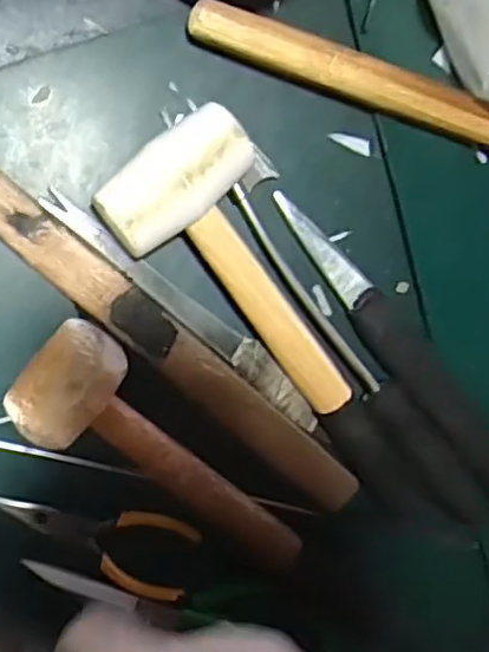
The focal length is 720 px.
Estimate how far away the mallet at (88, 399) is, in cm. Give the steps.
Endpoints: (52, 335), (289, 572)
Physical size ≈ 17.7 cm
Apparent size = √((289 − 52)² + (572 − 335)²) = 335 px
Depth = focal length × physical size / apparent size = 720 × 17.7 / 335 = 38.0 cm
